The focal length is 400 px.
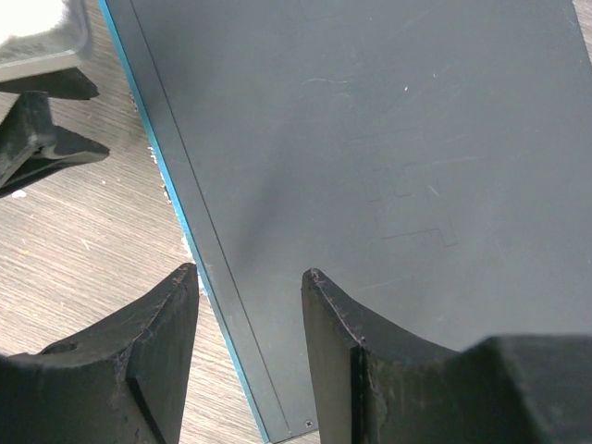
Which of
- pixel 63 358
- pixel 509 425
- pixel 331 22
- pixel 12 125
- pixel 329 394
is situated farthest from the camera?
pixel 331 22

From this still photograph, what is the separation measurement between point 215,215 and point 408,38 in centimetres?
17.2

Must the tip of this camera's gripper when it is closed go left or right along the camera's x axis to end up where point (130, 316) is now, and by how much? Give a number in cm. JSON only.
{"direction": "left", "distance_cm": 2.1}

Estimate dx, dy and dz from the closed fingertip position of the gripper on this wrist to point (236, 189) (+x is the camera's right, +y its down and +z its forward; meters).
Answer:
(-0.022, -0.042, 0.116)

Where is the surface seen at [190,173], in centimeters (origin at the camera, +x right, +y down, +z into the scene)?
(-7.1, -3.2, 26.1)

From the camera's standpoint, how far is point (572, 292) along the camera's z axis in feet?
0.942

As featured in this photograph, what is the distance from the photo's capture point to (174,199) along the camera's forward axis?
0.261 metres

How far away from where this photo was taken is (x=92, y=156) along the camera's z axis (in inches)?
9.48

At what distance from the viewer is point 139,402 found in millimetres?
72

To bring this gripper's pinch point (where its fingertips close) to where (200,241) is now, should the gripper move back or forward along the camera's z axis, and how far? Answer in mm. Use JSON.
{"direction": "forward", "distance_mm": 116}

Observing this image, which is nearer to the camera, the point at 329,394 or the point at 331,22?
the point at 329,394

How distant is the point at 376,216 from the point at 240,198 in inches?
3.58

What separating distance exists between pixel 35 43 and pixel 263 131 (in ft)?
0.520

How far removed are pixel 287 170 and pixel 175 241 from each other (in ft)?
0.352

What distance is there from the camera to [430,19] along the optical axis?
10.70 inches

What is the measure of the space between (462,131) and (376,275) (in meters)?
0.111

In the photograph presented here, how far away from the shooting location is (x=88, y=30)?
12.5cm

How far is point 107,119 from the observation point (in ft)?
0.965

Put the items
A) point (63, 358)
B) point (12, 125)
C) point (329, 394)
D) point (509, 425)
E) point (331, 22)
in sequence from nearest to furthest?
point (509, 425) → point (63, 358) → point (329, 394) → point (12, 125) → point (331, 22)

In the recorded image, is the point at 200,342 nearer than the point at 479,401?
No

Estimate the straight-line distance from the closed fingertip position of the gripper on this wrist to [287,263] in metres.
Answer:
0.123

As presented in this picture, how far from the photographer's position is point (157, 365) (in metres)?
0.085

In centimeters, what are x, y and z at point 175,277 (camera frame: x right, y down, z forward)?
(-3.9, 1.8, 12.5)

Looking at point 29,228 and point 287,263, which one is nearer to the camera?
point 287,263

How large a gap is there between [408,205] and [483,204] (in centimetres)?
5.0

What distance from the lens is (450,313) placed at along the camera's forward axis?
11.06 inches

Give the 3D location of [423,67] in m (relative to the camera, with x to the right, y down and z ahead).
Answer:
(0.083, -0.102, 0.272)
